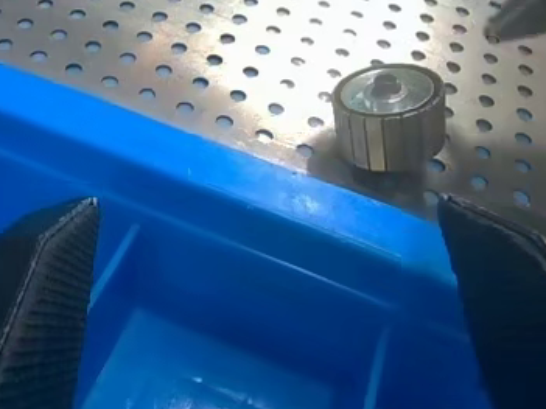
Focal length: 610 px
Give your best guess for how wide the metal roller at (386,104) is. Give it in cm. approx. 3.6 cm
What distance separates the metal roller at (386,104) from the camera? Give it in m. approx. 0.201 m
